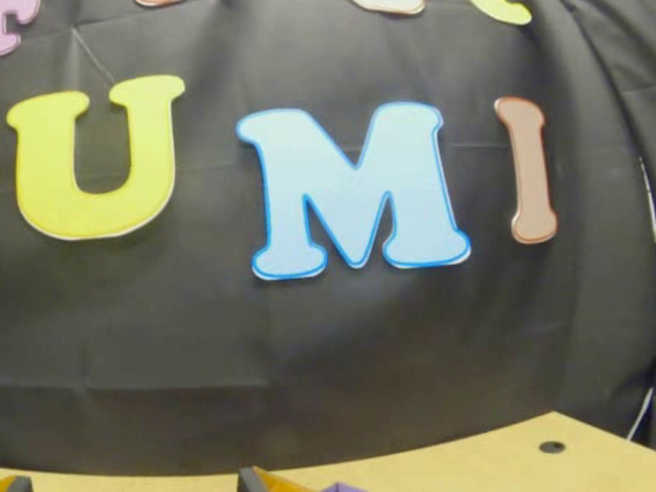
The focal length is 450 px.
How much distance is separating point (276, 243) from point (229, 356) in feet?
0.748

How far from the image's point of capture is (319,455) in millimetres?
743

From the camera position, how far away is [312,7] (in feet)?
2.482

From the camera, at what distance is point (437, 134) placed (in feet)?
2.577

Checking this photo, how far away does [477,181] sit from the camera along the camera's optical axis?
797 mm

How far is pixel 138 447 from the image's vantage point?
67.1 centimetres

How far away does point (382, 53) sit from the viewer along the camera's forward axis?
2.558 ft

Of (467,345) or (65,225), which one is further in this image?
(467,345)

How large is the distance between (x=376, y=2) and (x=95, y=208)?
0.733m

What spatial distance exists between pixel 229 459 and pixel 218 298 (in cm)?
34.2

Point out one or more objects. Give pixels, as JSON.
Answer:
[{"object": "light wooden table", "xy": [492, 467]}]

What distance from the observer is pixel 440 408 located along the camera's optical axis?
0.796m

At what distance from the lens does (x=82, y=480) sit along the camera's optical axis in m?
0.578

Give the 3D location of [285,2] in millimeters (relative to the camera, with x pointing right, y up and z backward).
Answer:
(-25, 535, -750)

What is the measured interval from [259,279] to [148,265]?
191 mm

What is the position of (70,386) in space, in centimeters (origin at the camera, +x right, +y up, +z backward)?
(-44.0, -29.1, -64.7)
